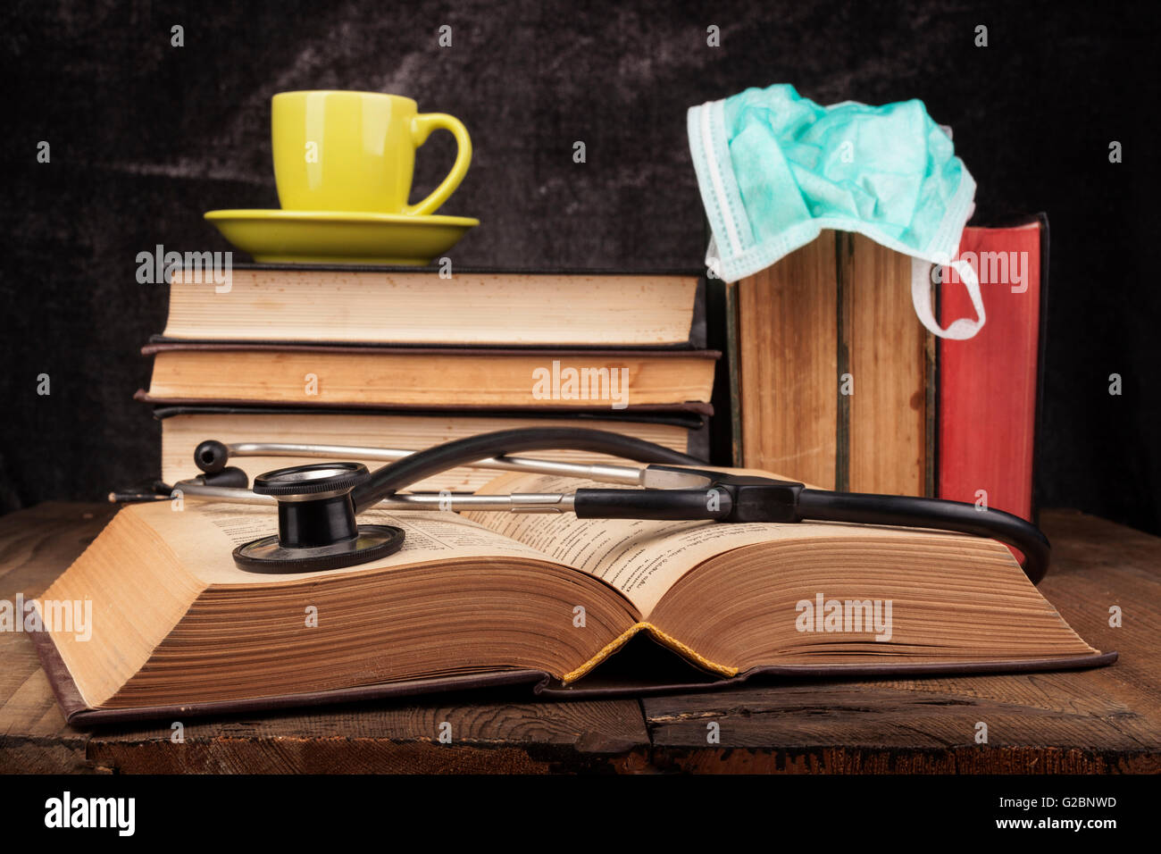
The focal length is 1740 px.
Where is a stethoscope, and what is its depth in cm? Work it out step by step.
Position in the image: (665, 498)
Edges: (163, 490), (1034, 525)
Span in pixels = √((1034 - 163)² + (525 - 490)²) = 872 px
Physical span ≈ 30.6 cm
Depth = focal length · physical span / span in pixels = 1740 · 30.6 / 872 = 61.1 cm
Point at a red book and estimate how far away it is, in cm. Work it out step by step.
Position in the image: (993, 371)
Edges: (979, 503), (1009, 227)
Span in pixels = √((1009 - 979)² + (503 - 227)²) = 278 px
Physical span ≈ 12.0 cm
Depth = focal length · physical span / span in pixels = 1740 · 12.0 / 278 = 75.1 cm
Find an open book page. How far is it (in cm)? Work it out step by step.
Position in the image: (254, 522)
Edges: (122, 511), (544, 556)
Span in pixels = √((544 - 122)² + (556 - 511)²) = 424 px
Physical span ≈ 14.8 cm
Depth = focal length · physical span / span in pixels = 1740 · 14.8 / 424 = 60.7 cm
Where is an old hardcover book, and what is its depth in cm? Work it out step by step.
Position in the image: (523, 605)
Edges: (45, 613), (1109, 661)
Span in pixels = √((1109 - 45)² + (661 - 613)²) = 1065 px
Physical span ≈ 35.0 cm
Depth = focal length · physical span / span in pixels = 1740 · 35.0 / 1065 = 57.2 cm
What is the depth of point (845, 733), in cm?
53.7
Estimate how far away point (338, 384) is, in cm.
77.3
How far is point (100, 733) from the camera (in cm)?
52.7
